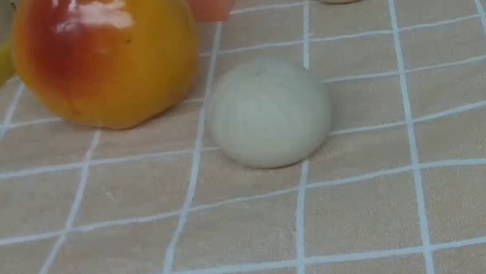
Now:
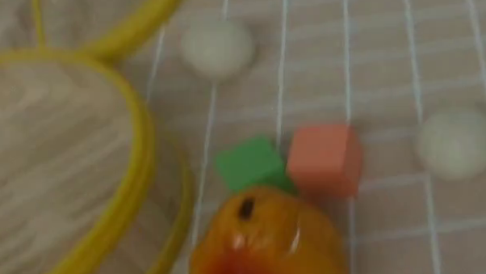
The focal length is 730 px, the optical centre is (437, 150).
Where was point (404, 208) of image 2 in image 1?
[276, 26]
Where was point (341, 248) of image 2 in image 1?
[188, 18]
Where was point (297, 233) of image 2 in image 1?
out of view
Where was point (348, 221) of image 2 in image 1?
[213, 38]
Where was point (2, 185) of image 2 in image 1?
out of view
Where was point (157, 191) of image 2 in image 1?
out of view
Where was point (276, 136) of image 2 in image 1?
out of view
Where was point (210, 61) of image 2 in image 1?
out of view
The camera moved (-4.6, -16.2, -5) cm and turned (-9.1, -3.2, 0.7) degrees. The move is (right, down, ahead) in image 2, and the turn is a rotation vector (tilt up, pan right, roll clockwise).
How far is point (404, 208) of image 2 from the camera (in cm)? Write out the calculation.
Match in image 1: (276, 26)
Lens distortion: small
Without the rotation = (276, 26) rotated by (9.1, 3.2, -0.7) degrees = (310, -94)
Disparity in y = -94 - 208 = -302 px
Pixels from centre = -94 - 150 = -244 px
Depth = (focal length × move down - pixels from centre × move ahead) / disparity = (730 × (-16.2) - (-244) × (-5)) / (-302) = (-11826 - 1220) / (-302) = -13046 / (-302) = 43.2 cm
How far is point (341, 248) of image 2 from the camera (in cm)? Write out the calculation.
Match in image 1: (188, 18)
Lens distortion: small
Without the rotation = (188, 18) rotated by (9.1, 3.2, -0.7) degrees = (221, -100)
Disparity in y = -100 - 248 = -348 px
Pixels from centre = -100 - 150 = -250 px
Depth = (focal length × move down - pixels from centre × move ahead) / disparity = (730 × (-16.2) - (-250) × (-5)) / (-348) = (-11826 - 1250) / (-348) = -13076 / (-348) = 37.6 cm
